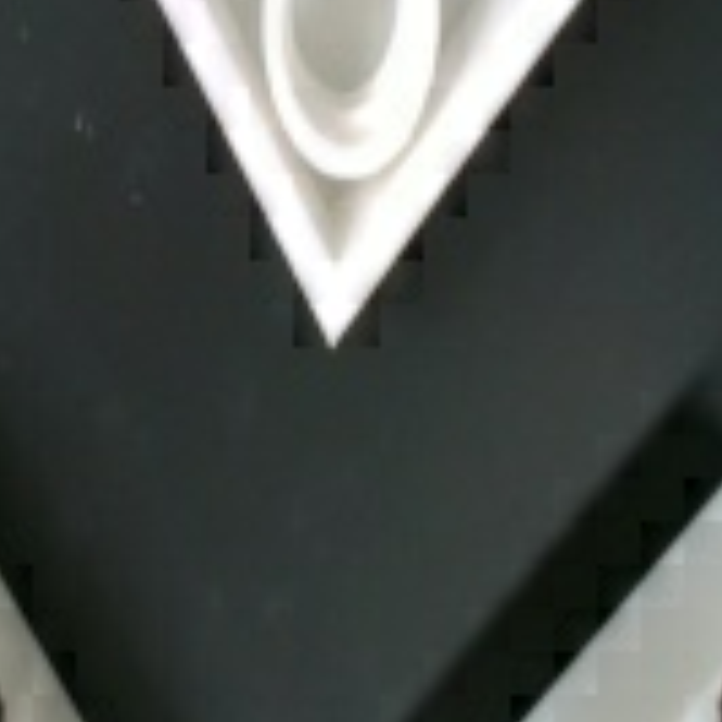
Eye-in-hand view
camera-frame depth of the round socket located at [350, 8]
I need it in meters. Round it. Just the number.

0.18

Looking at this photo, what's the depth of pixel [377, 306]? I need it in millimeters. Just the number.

196

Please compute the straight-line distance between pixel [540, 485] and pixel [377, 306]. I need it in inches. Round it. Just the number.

2

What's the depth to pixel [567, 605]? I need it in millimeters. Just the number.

215

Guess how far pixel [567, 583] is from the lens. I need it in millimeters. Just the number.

214

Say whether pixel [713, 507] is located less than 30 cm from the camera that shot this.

Yep

